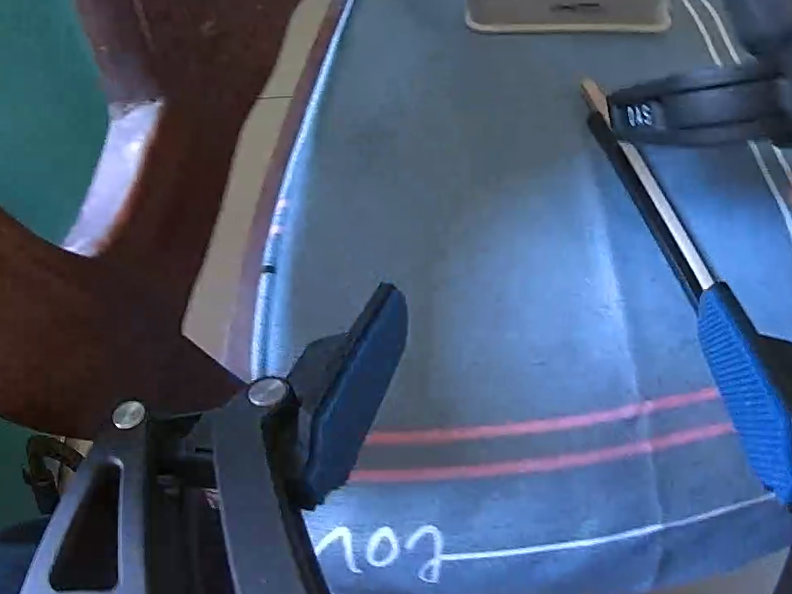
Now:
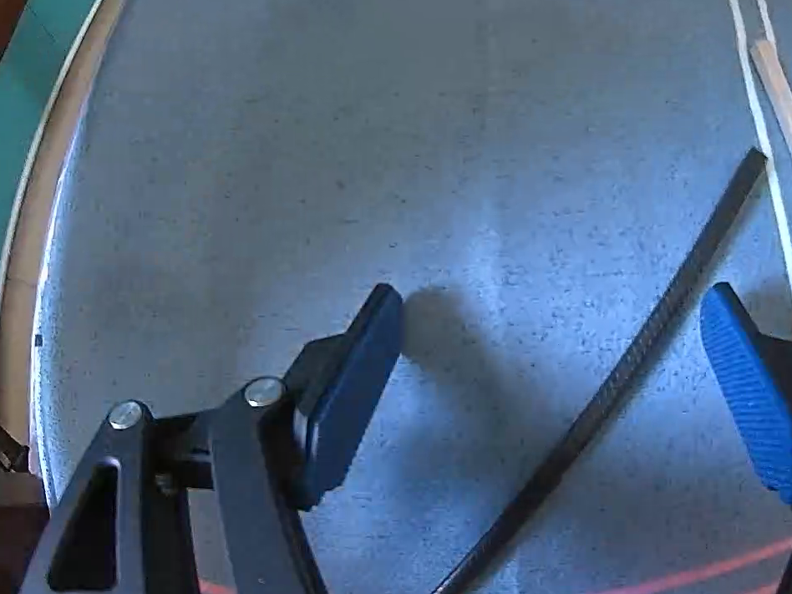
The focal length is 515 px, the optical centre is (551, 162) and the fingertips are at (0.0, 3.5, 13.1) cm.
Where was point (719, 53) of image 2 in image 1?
[716, 109]
